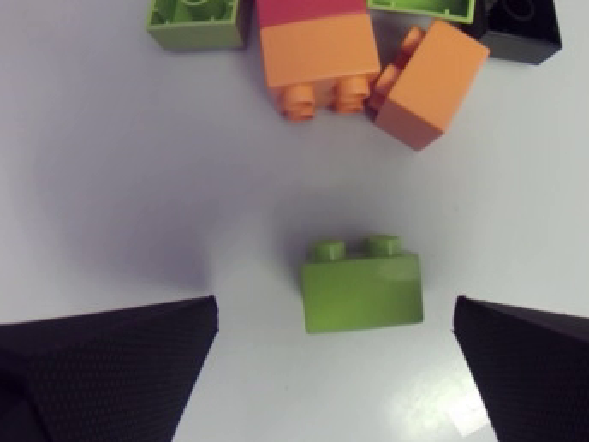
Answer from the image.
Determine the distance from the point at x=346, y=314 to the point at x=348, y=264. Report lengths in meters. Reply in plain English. Straight-line distance, the point at x=346, y=314 to the point at x=348, y=264: 0.013 m.
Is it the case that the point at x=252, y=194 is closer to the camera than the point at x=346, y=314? No.
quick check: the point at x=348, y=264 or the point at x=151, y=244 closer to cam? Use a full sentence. Looking at the point at x=348, y=264 and the point at x=151, y=244, the camera sits closer to the point at x=348, y=264.
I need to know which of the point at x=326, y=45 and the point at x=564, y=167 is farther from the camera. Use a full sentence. Comparing how far the point at x=326, y=45 and the point at x=564, y=167 are from the camera, the farther is the point at x=564, y=167.
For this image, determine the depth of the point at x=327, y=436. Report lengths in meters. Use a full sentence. Judging by eye, the point at x=327, y=436 is 0.131 m from the camera.
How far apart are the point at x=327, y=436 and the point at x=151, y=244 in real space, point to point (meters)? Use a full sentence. The actual distance between the point at x=327, y=436 and the point at x=151, y=244 is close to 0.096 m.
